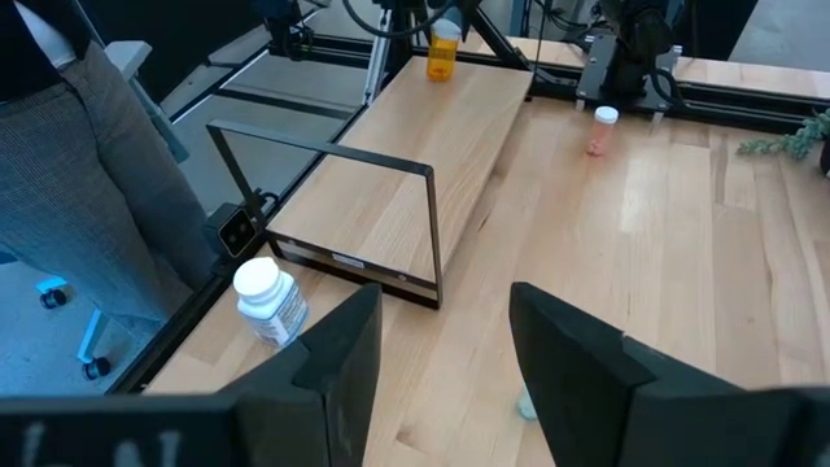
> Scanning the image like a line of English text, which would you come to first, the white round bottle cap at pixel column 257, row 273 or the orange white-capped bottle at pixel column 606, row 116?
The white round bottle cap.
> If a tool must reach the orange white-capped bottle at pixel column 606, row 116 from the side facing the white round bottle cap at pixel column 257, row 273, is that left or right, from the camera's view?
Left.
